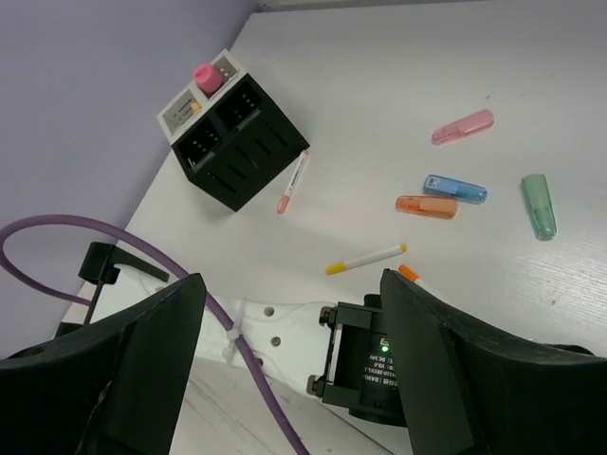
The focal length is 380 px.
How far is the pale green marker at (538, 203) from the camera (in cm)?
49.3
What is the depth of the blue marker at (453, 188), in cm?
49.5
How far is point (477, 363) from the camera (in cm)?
6.8
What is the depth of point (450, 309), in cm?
9.8
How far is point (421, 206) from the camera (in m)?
0.53
